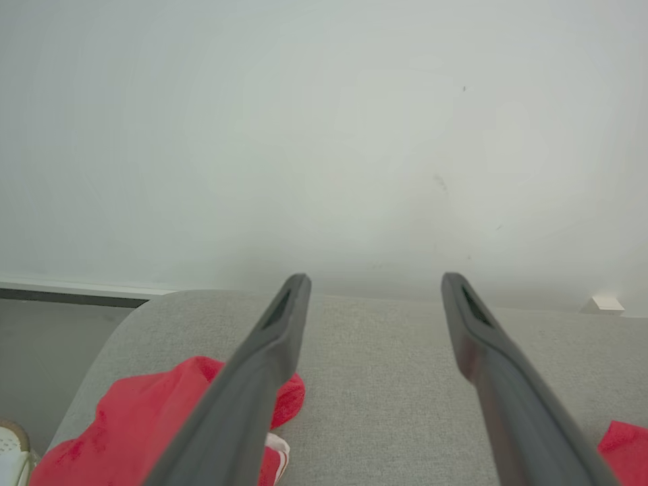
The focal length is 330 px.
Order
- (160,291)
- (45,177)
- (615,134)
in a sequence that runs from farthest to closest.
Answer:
(160,291)
(45,177)
(615,134)

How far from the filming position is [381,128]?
20.80 inches

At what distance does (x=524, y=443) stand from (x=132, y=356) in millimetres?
417

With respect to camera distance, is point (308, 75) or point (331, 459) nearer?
point (331, 459)

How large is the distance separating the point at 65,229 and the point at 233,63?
47.1 centimetres

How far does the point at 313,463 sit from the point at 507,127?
1.805ft

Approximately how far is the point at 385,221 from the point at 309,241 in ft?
0.523

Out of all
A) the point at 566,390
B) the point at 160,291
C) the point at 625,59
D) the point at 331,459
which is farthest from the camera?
the point at 160,291

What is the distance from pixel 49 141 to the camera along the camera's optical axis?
56.4 centimetres

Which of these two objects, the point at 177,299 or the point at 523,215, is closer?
the point at 177,299

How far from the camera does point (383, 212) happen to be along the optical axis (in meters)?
0.627

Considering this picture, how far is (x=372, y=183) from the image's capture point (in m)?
0.589

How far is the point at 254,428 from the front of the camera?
0.068 metres

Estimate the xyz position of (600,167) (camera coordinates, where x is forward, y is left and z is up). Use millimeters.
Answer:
(549, -514, 143)

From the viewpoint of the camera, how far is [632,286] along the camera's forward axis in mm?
748

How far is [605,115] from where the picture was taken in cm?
49.1

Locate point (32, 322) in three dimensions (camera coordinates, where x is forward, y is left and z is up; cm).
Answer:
(78.0, 64.4, -17.8)

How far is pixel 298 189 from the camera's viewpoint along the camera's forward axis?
1.976ft

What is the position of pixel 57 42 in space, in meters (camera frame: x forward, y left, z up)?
(0.474, 0.353, 0.267)

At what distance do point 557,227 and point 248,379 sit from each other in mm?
763

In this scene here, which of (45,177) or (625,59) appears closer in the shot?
(625,59)

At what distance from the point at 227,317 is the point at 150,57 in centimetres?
37.1

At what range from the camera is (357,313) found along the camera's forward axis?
435mm
